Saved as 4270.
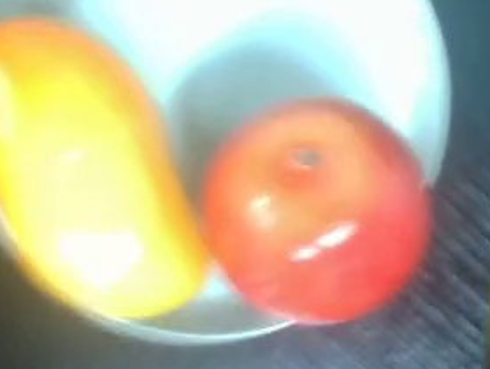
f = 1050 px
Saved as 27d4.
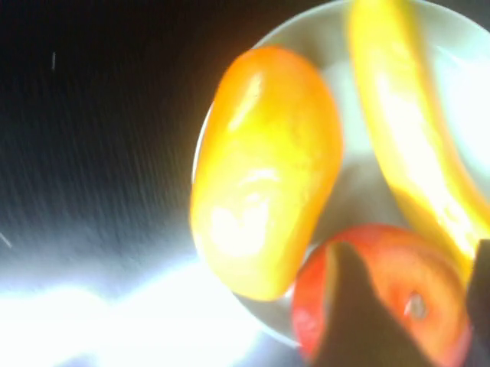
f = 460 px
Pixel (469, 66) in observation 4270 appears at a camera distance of 421 millimeters.
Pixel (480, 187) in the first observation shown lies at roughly 414 millimeters from the camera.
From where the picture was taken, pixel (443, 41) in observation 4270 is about 418 millimeters away.
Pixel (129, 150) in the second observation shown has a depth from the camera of 214 millimeters.
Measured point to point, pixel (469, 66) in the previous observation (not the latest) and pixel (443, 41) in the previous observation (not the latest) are 14 millimeters apart.
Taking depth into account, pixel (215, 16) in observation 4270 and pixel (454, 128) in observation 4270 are 103 millimeters apart.
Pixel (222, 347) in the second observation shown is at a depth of 233 millimeters.
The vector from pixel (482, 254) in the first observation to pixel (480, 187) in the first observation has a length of 25 millimeters.
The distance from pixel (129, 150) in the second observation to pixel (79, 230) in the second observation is 45 millimeters.
